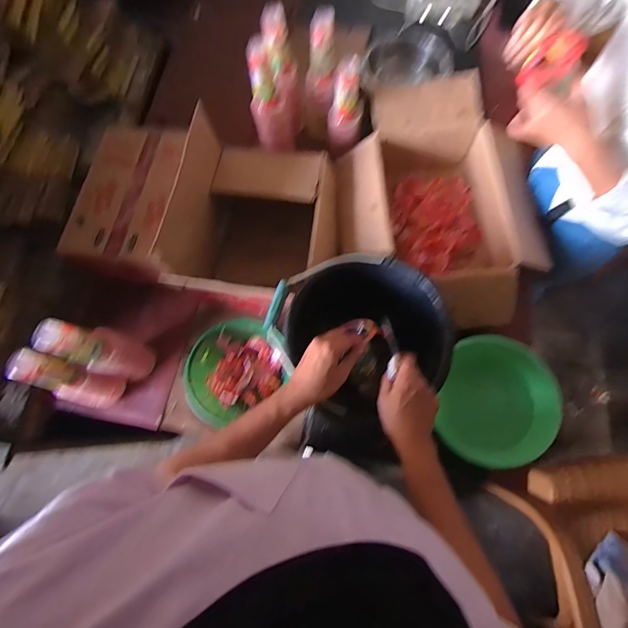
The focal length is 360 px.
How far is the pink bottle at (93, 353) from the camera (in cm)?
67.1
